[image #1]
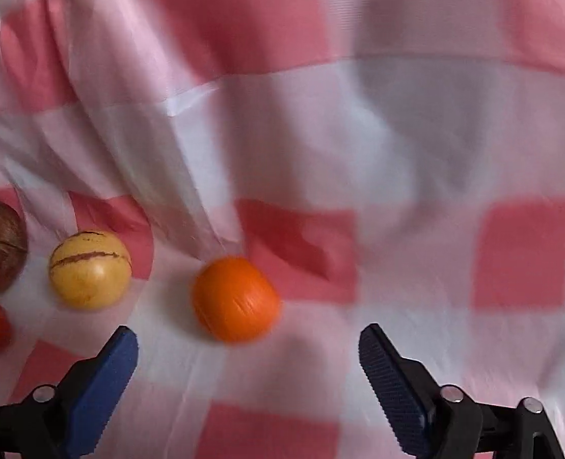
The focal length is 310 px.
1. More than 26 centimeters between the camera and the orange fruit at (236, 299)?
No.
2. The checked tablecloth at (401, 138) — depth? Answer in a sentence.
In camera coordinates, the checked tablecloth at (401, 138) has a depth of 10.2 centimeters.
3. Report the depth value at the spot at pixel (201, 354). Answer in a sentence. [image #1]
The camera is separated from the spot at pixel (201, 354) by 13.6 centimeters.
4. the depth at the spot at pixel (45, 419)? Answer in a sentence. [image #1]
The z-distance from the camera to the spot at pixel (45, 419) is 5.2 centimeters.
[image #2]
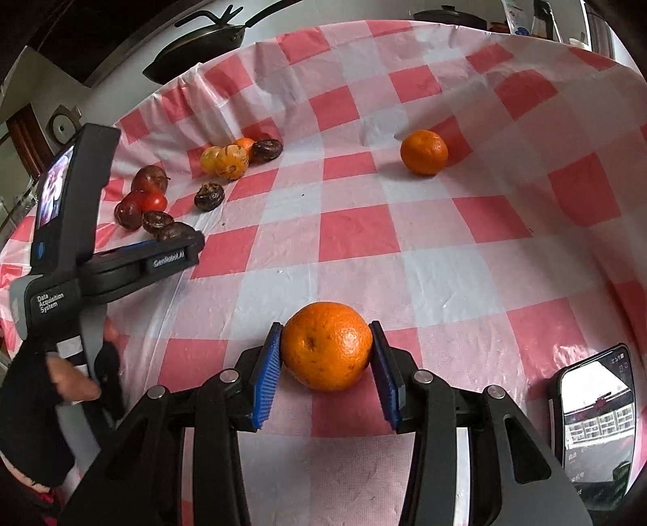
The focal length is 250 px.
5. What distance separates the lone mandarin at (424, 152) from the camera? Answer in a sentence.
From the lens, the lone mandarin at (424, 152) is about 19.0 centimeters away.
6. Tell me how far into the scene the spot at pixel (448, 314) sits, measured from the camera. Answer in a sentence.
The distance between the lens and the spot at pixel (448, 314) is 12.6 centimeters.
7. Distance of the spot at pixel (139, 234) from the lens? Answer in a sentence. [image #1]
The estimated depth of the spot at pixel (139, 234) from the camera is 17.0 centimeters.
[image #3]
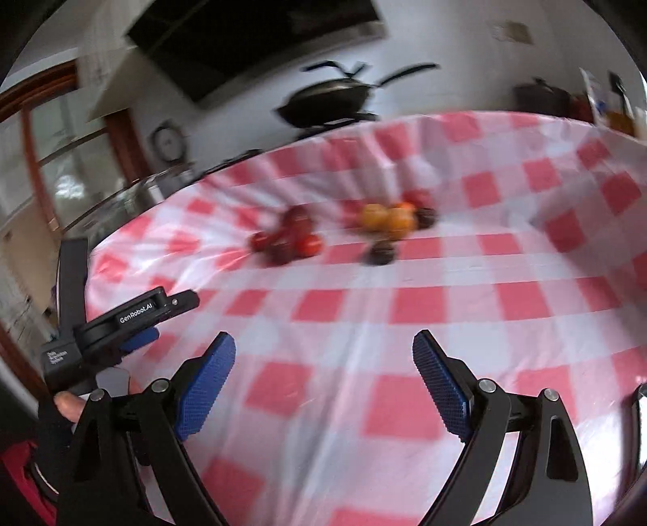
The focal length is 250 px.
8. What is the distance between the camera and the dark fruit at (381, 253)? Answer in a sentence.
The camera sees the dark fruit at (381, 253) at a depth of 31.7 centimeters.
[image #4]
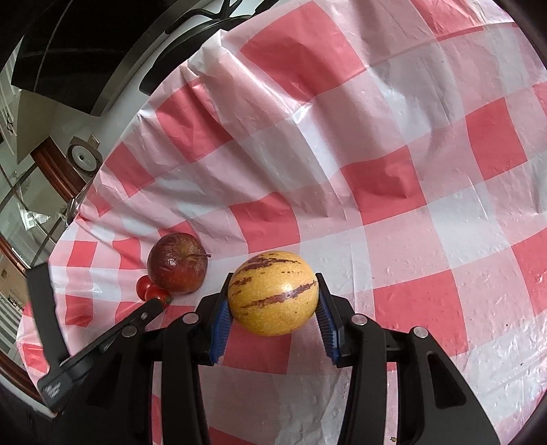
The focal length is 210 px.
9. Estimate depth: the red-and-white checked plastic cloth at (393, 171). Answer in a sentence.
The range from the camera to the red-and-white checked plastic cloth at (393, 171) is 13.1 centimeters.
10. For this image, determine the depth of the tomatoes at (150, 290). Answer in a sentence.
In this image, the depth of the tomatoes at (150, 290) is roughly 21.8 centimeters.
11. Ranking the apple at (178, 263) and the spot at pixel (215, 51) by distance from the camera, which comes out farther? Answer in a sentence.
Of the pair the apple at (178, 263) and the spot at pixel (215, 51), the one farther out is the apple at (178, 263).
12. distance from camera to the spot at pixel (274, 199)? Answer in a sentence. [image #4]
The camera sees the spot at pixel (274, 199) at a depth of 18.0 centimeters.
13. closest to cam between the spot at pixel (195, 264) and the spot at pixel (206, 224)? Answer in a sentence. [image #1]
Comparing the spot at pixel (195, 264) with the spot at pixel (206, 224), the nearer to the camera is the spot at pixel (206, 224).
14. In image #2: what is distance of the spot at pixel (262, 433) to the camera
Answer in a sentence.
In camera coordinates, the spot at pixel (262, 433) has a depth of 10.6 centimeters.
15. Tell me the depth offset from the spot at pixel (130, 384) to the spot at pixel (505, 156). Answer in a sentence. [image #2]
Behind the spot at pixel (130, 384), at a greater camera distance, sits the spot at pixel (505, 156), by 2.6 centimeters.
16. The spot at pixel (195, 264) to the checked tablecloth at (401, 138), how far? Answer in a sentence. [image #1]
A straight line from the spot at pixel (195, 264) to the checked tablecloth at (401, 138) would be 12.4 centimeters long.
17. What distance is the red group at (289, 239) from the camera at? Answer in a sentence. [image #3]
The distance from the camera to the red group at (289, 239) is 38.5 centimeters.
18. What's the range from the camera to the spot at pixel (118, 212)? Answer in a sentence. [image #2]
The spot at pixel (118, 212) is at a depth of 27.1 centimeters.
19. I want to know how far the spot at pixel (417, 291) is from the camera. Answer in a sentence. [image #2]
The distance between the lens and the spot at pixel (417, 291) is 14.1 centimeters.
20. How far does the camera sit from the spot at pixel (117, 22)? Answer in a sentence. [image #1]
Judging by eye, the spot at pixel (117, 22) is 7.7 centimeters from the camera.
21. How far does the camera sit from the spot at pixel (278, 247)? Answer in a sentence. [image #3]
The distance between the camera and the spot at pixel (278, 247) comes out to 38.1 centimeters.
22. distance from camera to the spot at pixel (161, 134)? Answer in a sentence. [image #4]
The spot at pixel (161, 134) sits 13.9 centimeters from the camera.
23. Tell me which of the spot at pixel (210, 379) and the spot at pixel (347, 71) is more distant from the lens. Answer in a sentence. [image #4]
Of the spot at pixel (210, 379) and the spot at pixel (347, 71), the camera is farther from the spot at pixel (210, 379).
